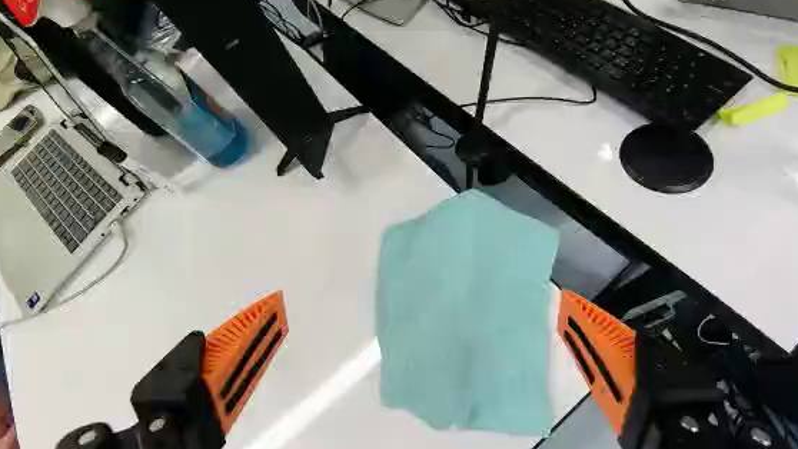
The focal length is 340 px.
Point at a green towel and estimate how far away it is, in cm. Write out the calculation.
Pixel: (468, 311)
Endpoints: (464, 430), (467, 191)
Apparent size = sqrt((467 - 464)^2 + (430 - 191)^2) = 239 px
Real size: about 23.4 cm
Depth = focal length * real size / apparent size = 340 * 23.4 / 239 = 33.3 cm
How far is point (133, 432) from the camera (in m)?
0.10
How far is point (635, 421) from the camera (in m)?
0.11
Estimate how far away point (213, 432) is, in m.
0.12
